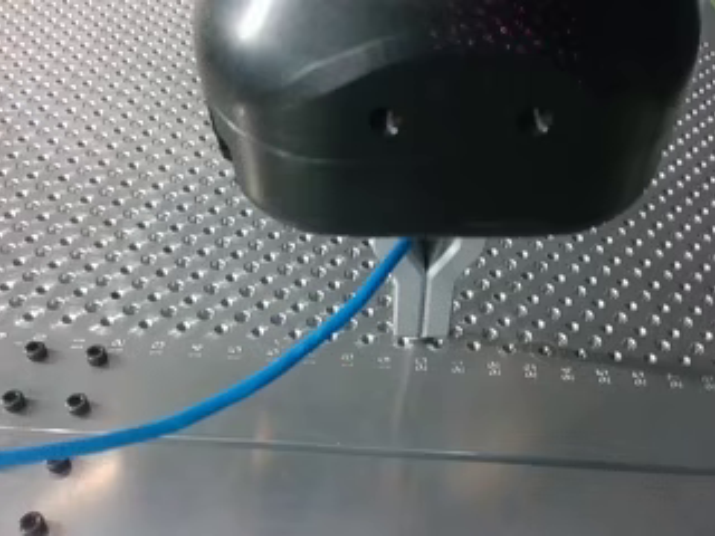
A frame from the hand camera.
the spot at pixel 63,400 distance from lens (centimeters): 32.9
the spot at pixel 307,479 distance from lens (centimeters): 30.9
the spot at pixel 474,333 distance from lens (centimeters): 38.1
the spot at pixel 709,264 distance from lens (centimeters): 44.3
